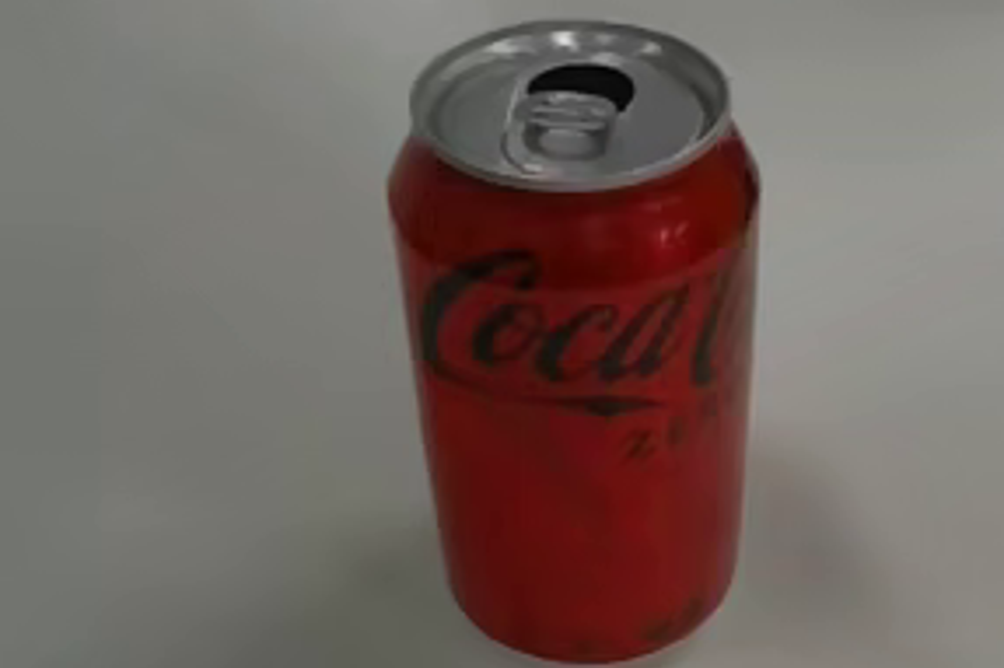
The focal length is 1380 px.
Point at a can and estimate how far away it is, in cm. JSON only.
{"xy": [578, 351], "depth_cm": 22.9}
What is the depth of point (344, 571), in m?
0.310
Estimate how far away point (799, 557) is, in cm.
32.2
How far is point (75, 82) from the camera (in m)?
0.469
